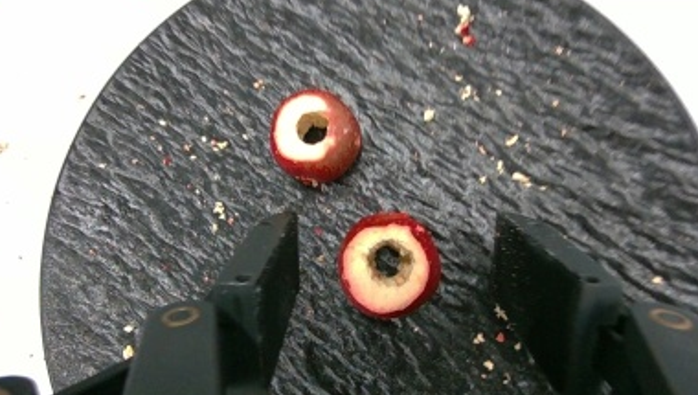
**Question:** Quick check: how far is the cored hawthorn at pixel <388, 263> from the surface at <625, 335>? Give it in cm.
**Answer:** 6.6 centimeters

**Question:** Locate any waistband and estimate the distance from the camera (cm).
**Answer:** not in this picture

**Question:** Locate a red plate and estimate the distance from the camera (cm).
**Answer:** red plate not visible

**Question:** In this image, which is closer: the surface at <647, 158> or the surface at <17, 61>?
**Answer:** the surface at <647, 158>

